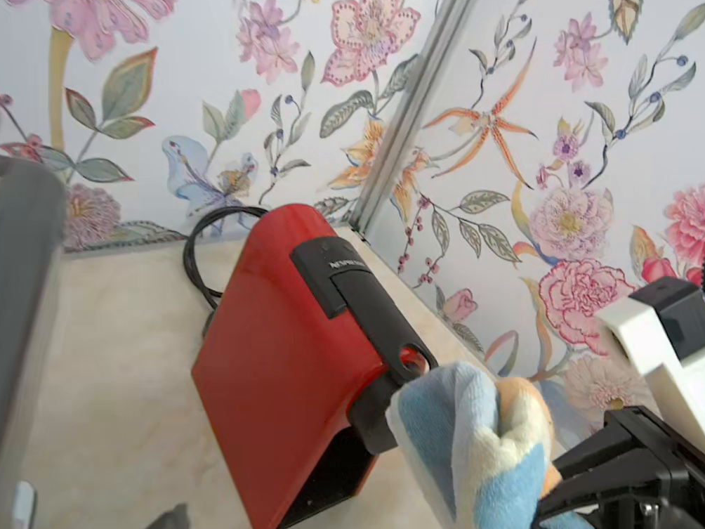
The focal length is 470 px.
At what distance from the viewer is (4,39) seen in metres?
0.44

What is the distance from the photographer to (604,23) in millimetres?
594

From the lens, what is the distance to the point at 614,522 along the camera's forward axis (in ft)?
0.73

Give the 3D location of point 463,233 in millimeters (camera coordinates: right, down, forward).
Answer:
(193, -50, 790)

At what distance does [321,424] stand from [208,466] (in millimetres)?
149

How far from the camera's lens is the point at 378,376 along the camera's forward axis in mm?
324

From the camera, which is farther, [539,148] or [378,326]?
[539,148]

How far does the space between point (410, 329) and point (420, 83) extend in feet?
1.81

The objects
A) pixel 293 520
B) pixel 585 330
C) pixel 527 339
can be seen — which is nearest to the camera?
pixel 293 520

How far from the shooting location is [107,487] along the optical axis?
0.40 meters

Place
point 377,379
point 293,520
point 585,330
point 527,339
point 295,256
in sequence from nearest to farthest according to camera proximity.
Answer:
point 377,379 < point 295,256 < point 293,520 < point 585,330 < point 527,339

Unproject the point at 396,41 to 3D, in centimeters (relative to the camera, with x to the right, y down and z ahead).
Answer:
(7.1, -31.5, 71.5)

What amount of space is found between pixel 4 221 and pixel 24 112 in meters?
0.36

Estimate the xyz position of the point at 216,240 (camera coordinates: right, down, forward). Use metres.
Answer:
(-0.191, -0.032, 0.731)

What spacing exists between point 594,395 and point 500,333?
0.17 metres

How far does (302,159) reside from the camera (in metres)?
0.75

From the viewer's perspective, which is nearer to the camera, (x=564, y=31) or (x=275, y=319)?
(x=275, y=319)

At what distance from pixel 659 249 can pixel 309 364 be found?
19.78 inches

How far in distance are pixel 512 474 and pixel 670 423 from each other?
11.8cm

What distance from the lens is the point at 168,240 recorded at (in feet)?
2.24

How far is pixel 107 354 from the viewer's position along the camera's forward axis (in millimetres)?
491

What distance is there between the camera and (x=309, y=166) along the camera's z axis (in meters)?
0.76

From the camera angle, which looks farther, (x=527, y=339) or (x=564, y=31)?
(x=527, y=339)
